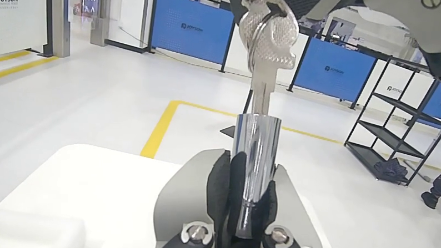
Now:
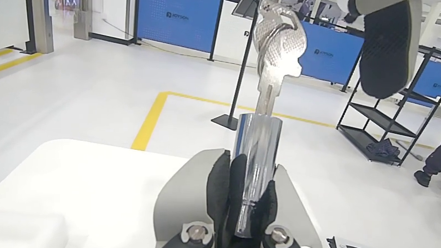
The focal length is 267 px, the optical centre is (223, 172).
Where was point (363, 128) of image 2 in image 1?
[371, 147]
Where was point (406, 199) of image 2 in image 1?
[413, 220]
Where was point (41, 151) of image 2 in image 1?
[60, 155]
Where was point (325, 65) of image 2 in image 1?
[335, 82]
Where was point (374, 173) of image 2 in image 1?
[381, 192]
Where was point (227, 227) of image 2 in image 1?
moved
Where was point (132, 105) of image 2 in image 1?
[143, 112]
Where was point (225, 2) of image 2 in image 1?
hidden
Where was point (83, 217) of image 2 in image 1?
[99, 223]
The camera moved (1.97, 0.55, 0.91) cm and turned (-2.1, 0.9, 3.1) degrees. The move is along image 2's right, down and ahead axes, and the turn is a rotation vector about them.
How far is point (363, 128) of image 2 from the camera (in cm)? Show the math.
In image 1: (371, 147)
Lens distortion: small
Corrected for the turn = (371, 147) rotated by (2.1, -0.9, -3.1) degrees = (364, 130)
Parallax in y = 130 − 128 = 2 px, too small to triangulate
Depth ≈ 332.4 cm
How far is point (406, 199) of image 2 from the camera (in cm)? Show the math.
In image 1: (413, 220)
Lens distortion: too large to triangulate
Depth ≈ 212.7 cm
